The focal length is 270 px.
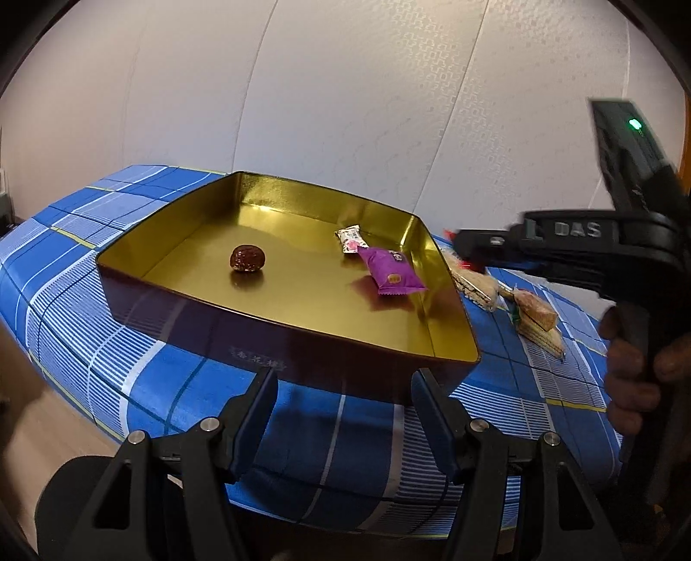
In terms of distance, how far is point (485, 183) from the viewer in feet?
1.405

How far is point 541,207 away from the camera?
1.390ft

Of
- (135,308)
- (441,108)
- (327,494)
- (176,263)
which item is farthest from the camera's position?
(441,108)

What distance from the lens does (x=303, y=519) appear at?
0.102 m

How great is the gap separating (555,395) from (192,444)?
0.325m

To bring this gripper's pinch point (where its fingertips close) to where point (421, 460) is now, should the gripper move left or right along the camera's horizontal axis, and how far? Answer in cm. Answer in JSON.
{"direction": "right", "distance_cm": 5.0}

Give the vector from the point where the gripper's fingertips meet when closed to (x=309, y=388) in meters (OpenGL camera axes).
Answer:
(-0.021, -0.023, -0.031)

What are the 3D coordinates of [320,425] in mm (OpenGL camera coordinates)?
(-13, -75, -144)

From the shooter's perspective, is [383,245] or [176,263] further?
[383,245]

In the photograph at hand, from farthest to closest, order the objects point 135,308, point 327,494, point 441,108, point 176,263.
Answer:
point 441,108 > point 176,263 > point 135,308 > point 327,494

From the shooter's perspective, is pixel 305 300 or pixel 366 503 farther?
pixel 305 300

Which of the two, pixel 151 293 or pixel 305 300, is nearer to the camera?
pixel 151 293

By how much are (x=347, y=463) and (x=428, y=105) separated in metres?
0.520

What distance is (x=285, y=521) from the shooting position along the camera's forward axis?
99 millimetres

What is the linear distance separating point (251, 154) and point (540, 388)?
0.605 meters

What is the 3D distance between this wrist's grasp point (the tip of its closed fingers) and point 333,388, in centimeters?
3.6

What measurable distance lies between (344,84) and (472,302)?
16.65 inches

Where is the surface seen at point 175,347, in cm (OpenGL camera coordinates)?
(-11.3, -3.3, -15.2)

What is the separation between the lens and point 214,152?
0.453 m

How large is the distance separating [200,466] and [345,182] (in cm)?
50.2

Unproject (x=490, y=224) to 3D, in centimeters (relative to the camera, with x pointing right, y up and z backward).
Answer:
(30.6, 15.3, -47.3)

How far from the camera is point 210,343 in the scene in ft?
0.472

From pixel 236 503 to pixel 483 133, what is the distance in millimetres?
590

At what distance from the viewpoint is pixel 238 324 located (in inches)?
5.12

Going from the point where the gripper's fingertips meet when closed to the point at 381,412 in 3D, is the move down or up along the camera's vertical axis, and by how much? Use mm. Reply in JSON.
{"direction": "down", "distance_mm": 40}

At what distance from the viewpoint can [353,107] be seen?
38.7 cm

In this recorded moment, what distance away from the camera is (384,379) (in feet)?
0.492
